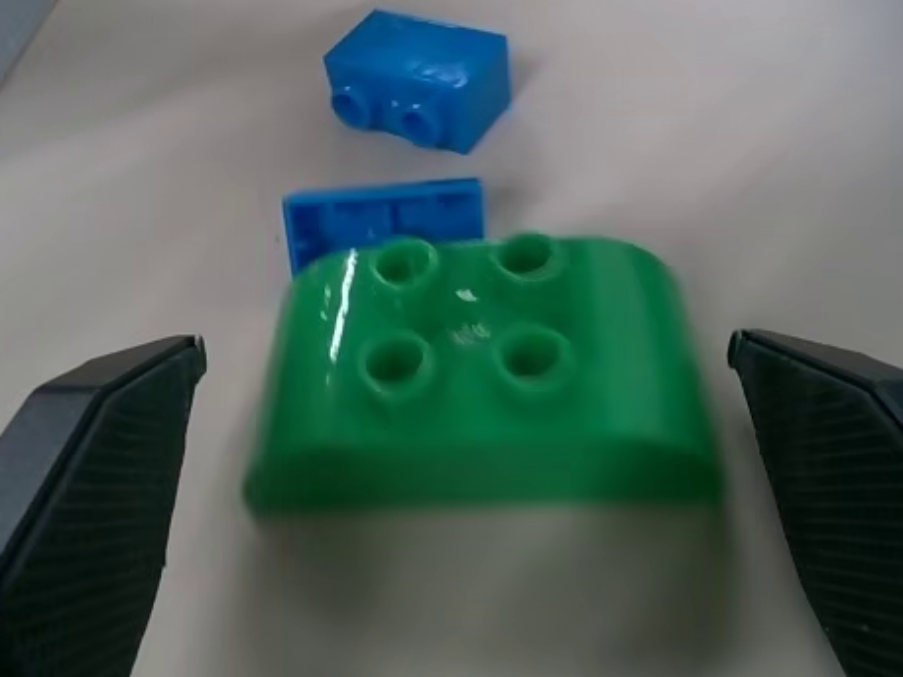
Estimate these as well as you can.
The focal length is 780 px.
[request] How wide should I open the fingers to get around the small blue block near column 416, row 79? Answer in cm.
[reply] 2.4
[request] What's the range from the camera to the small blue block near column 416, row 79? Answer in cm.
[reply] 13.9
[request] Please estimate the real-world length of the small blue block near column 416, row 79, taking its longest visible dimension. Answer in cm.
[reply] 3.6
